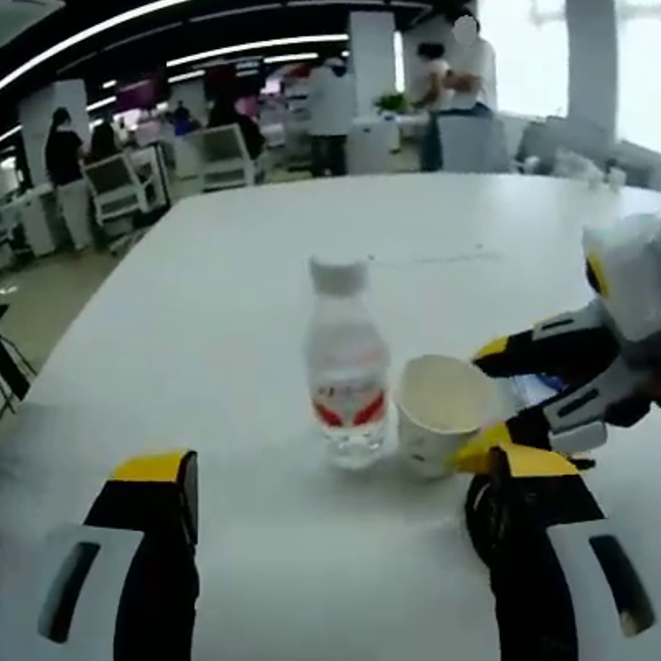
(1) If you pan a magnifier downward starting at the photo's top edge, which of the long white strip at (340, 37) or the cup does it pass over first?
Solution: The long white strip
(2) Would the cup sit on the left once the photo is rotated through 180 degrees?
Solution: Yes
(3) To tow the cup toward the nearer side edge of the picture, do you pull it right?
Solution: Yes
